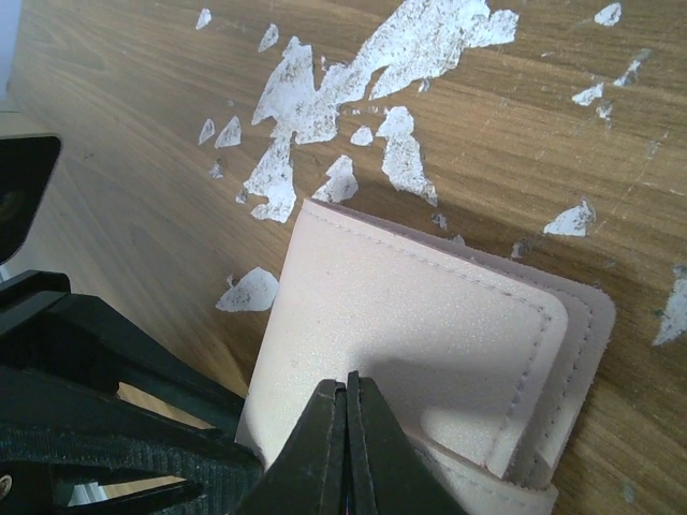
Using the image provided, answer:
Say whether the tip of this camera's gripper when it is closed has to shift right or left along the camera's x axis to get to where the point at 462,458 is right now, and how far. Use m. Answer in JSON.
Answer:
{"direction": "right", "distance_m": 0.023}

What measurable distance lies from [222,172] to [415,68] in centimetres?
8.9

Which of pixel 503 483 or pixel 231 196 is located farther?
pixel 231 196

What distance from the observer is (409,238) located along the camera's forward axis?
94 mm

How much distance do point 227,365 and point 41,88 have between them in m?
0.323

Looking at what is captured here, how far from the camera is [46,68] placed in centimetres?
33.1

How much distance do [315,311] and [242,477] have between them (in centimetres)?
5.1

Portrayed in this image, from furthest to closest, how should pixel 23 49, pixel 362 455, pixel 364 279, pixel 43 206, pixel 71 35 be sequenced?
pixel 23 49, pixel 43 206, pixel 71 35, pixel 364 279, pixel 362 455

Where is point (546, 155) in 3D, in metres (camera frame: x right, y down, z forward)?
(0.043, -0.022, 0.090)

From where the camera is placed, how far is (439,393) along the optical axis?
3.43 inches

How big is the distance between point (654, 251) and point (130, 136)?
0.236 m

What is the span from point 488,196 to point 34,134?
0.108m

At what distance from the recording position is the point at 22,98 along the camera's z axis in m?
0.376

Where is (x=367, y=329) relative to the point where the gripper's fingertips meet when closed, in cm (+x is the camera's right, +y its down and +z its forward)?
(0.5, -1.6, 0.2)

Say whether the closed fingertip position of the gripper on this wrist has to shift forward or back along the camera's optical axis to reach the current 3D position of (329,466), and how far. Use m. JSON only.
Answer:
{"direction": "back", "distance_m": 0.035}

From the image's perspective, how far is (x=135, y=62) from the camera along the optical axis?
0.737 ft

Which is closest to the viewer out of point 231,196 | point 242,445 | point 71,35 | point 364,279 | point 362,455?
point 362,455

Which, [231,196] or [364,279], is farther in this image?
[231,196]

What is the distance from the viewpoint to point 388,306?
0.095 m

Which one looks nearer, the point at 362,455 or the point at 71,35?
the point at 362,455

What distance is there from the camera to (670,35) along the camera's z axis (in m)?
0.077

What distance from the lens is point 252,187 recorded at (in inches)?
6.07

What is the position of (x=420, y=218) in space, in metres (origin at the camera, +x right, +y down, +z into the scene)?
(0.019, -0.011, 0.109)

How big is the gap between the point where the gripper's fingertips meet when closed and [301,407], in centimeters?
2.1

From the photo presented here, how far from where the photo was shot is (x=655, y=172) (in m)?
0.078

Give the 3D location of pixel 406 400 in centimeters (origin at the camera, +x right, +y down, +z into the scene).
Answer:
(1.3, 3.1, 9.2)

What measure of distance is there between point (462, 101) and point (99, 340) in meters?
0.126
